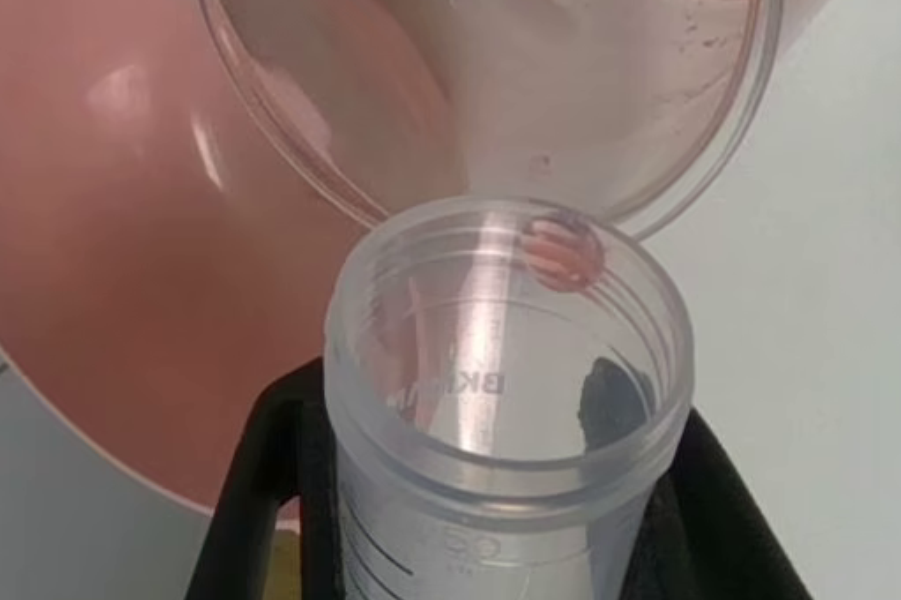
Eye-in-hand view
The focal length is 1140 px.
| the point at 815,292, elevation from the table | 0.0 centimeters |
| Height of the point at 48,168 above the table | 5.0 centimeters |
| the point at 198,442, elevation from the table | 6.6 centimeters |
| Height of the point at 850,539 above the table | 0.0 centimeters |
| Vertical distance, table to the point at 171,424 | 6.6 centimeters |
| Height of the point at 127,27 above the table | 3.6 centimeters |
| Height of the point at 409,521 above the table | 16.9 centimeters |
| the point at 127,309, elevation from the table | 5.0 centimeters |
